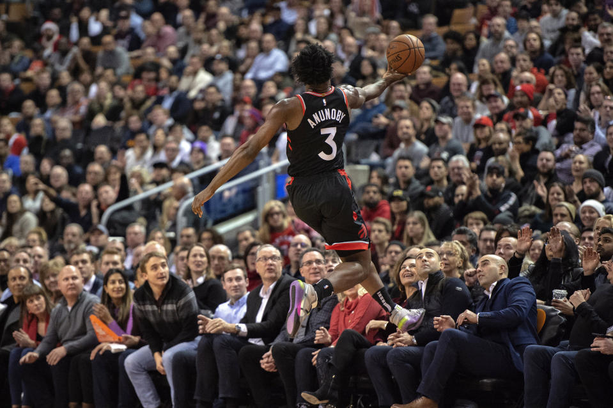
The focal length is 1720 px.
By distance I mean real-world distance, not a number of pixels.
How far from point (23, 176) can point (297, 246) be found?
12.1 meters

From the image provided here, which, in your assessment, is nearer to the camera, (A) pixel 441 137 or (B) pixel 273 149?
(A) pixel 441 137

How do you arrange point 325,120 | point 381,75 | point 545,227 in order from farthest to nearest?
point 381,75 → point 545,227 → point 325,120

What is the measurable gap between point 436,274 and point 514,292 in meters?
1.39

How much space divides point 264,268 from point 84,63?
20364mm

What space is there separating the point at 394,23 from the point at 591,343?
17.3 m

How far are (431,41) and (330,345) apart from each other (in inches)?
550

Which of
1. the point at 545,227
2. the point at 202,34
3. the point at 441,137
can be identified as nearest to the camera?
the point at 545,227

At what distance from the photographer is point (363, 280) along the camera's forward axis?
41.4 feet

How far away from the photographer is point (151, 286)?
17.8m

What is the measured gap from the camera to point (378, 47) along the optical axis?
29141 millimetres

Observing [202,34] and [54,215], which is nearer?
[54,215]

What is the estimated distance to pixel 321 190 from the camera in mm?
12039

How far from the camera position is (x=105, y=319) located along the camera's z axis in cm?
1848

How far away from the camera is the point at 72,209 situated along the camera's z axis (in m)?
27.1

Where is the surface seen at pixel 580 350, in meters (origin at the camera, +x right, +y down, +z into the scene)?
(2.06, 1.10, 12.87)

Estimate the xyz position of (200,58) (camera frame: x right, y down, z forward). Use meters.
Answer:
(-2.07, -2.84, 33.47)

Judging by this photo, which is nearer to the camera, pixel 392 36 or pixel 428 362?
pixel 428 362

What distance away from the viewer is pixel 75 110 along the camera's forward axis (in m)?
34.5

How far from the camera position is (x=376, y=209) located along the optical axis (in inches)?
856

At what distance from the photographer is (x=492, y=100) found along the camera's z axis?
77.2 ft

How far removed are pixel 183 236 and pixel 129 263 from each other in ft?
4.37

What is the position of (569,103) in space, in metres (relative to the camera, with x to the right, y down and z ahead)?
(3.47, -1.32, 22.67)
